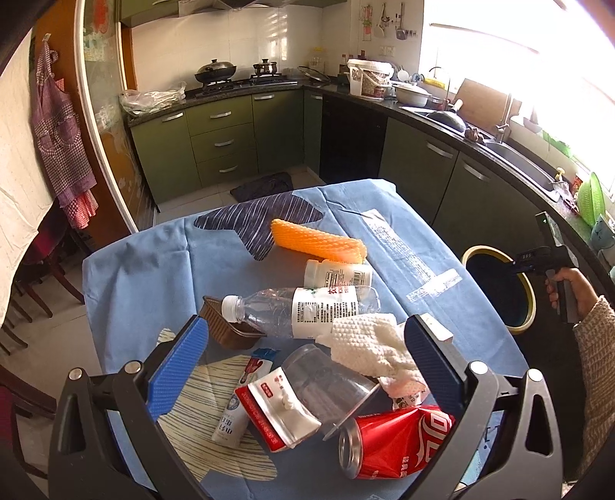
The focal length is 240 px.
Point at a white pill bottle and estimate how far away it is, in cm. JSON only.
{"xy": [338, 273], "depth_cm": 28.9}
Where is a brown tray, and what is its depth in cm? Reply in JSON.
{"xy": [227, 327], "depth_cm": 21.8}
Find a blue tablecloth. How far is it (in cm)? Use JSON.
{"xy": [134, 277], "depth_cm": 32.6}
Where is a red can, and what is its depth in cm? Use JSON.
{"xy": [399, 439], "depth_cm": 14.7}
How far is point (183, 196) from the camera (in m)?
1.668
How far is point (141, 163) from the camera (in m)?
1.306
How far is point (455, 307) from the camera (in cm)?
29.9
